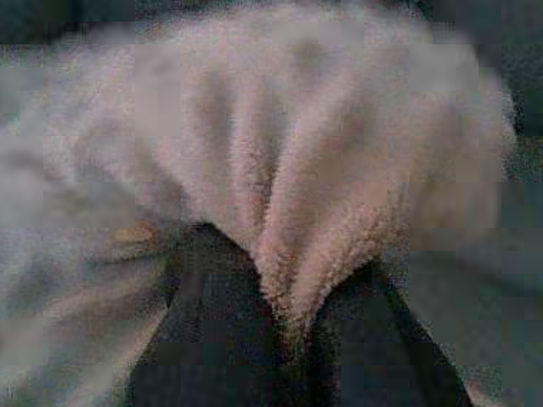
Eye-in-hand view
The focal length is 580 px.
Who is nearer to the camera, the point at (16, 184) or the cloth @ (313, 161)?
The cloth @ (313, 161)
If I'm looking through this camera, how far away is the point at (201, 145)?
Around 0.092 m
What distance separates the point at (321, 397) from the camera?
Around 0.065 m
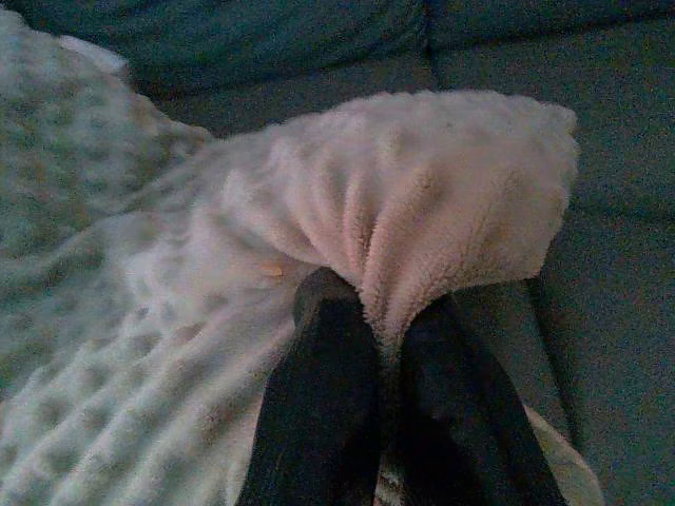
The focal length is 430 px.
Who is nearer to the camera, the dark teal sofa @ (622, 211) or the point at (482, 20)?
The dark teal sofa @ (622, 211)
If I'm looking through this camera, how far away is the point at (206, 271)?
Around 0.122 m
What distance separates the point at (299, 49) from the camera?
Around 0.480 m
